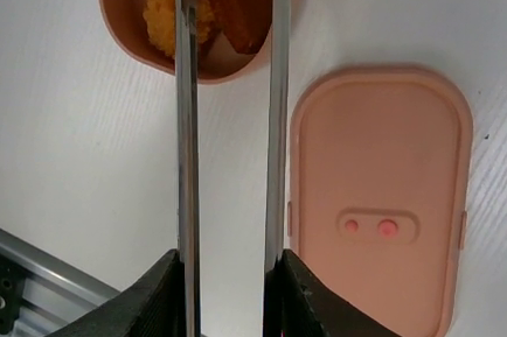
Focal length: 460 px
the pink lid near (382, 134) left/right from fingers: 8.6 cm right.
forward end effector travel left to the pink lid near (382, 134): 11.5 cm.
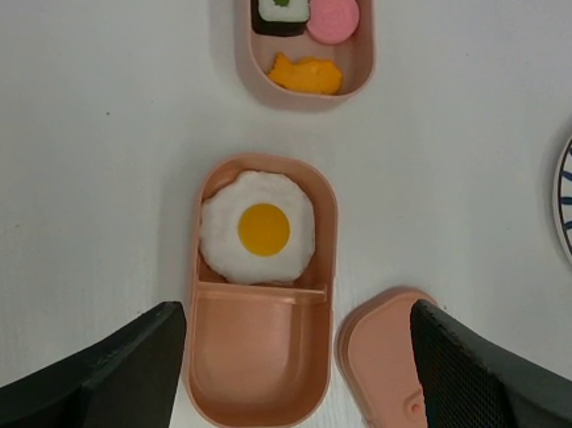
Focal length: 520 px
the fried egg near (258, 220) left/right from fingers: 2.6 cm left.
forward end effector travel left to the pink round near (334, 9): 32.4 cm.
